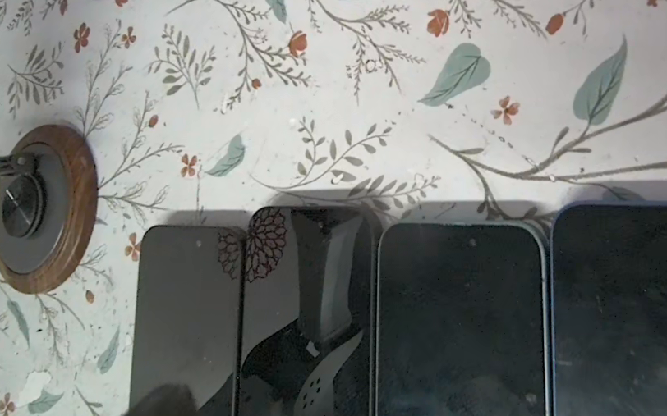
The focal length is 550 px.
The picture puts the spot at (486, 137) at a depth of 0.217 m.
The range offset of the spot at (35, 198) beyond the spot at (405, 415) is 0.146 m.
The straight-line distance between the spot at (370, 208) and the spot at (35, 198) is 0.228 m.
The camera is separated from the spot at (43, 248) by 0.374 m.
Going straight from the spot at (486, 137) to the spot at (43, 248) covers 0.277 m.
In the real scene, the spot at (60, 287) and the spot at (296, 11) are separated by 0.215 m, point to point.
Looking through the camera, the spot at (296, 11) is about 0.279 m away.
From the camera's viewpoint, the closer of the spot at (60, 287) and the spot at (370, 208) is the spot at (370, 208).
